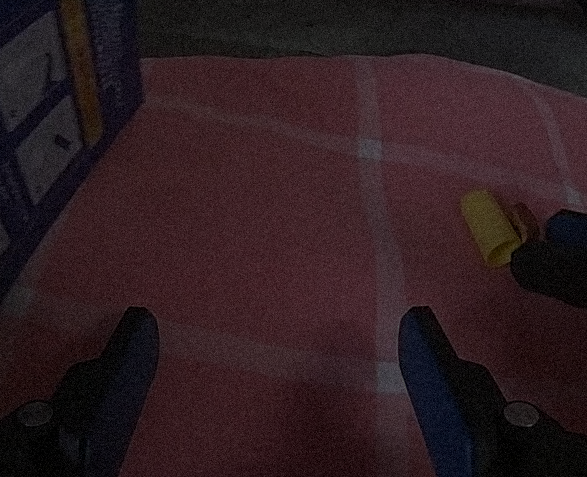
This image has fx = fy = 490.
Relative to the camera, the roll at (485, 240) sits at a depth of seventeen centimetres.
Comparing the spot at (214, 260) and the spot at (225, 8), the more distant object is the spot at (225, 8).
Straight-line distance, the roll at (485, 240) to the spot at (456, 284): two centimetres.
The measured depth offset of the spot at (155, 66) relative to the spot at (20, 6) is eleven centimetres.
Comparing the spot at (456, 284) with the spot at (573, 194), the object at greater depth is the spot at (573, 194).
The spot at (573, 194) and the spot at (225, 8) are ninety-six centimetres apart.
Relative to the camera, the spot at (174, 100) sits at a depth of nineteen centimetres.
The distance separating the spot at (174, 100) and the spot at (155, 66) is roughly three centimetres.
